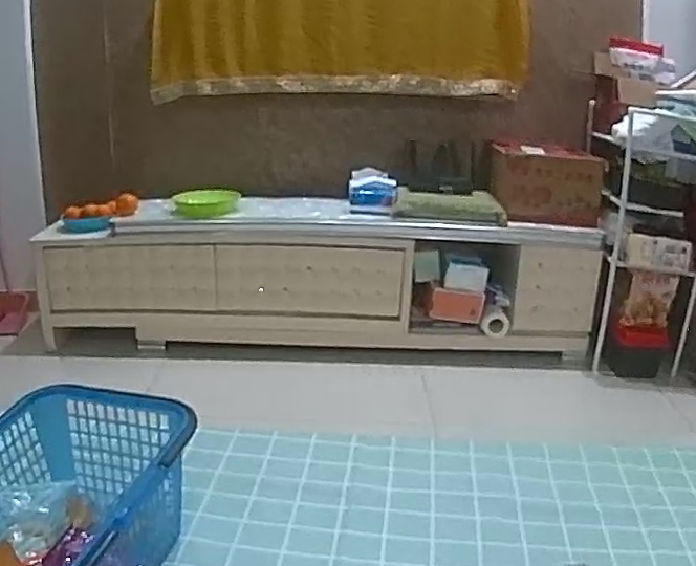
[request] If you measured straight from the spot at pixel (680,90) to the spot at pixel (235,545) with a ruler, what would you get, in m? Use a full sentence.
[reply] The distance separating the spot at pixel (680,90) and the spot at pixel (235,545) is roughly 1.87 m.
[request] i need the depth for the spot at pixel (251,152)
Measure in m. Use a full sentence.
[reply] Along the camera's viewing axis, the spot at pixel (251,152) is 2.05 m out.
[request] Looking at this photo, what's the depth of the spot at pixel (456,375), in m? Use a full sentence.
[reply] The spot at pixel (456,375) lies at roughly 1.82 m from the camera.
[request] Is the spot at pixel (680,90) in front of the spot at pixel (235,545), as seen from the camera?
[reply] No
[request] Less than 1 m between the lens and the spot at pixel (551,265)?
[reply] No
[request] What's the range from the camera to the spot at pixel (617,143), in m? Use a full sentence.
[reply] The camera sees the spot at pixel (617,143) at a depth of 1.73 m.
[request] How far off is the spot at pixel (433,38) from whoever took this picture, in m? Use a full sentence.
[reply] The estimated depth of the spot at pixel (433,38) from the camera is 1.87 m.
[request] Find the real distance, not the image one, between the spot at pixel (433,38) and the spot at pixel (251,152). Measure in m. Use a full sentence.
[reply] The actual distance between the spot at pixel (433,38) and the spot at pixel (251,152) is close to 0.69 m.
